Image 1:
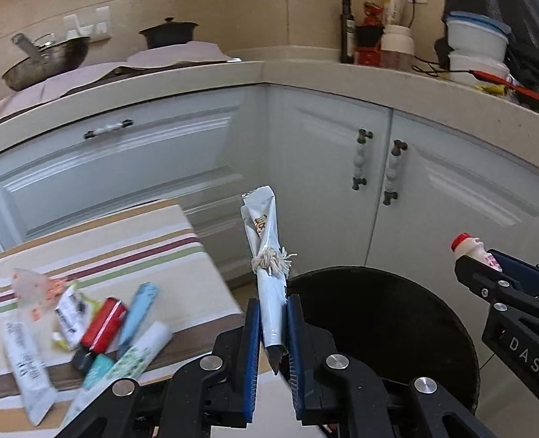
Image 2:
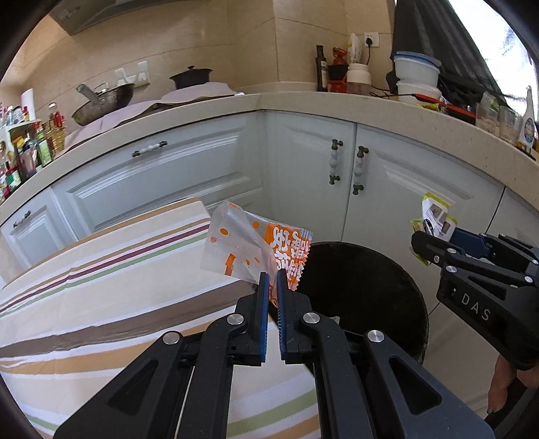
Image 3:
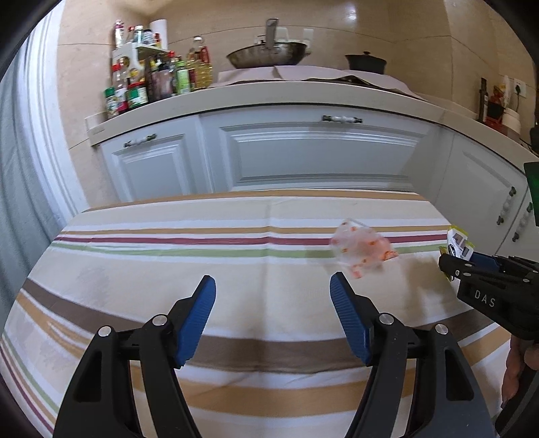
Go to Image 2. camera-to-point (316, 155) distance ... 55 cm.
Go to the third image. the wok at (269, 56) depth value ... 52 cm.
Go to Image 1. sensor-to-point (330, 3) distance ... 71 cm.
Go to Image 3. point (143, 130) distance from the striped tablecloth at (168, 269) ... 50 cm.
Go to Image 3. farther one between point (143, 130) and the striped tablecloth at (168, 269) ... Point (143, 130).
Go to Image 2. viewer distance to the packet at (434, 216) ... 13 cm.
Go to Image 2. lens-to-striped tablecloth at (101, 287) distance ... 21 cm.
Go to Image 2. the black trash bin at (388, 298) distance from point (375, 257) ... 8 cm.
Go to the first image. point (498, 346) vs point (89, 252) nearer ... Point (498, 346).
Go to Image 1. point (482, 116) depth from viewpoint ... 26 cm.
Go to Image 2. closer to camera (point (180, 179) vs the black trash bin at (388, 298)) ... The black trash bin at (388, 298).
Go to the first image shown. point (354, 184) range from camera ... 51 cm.
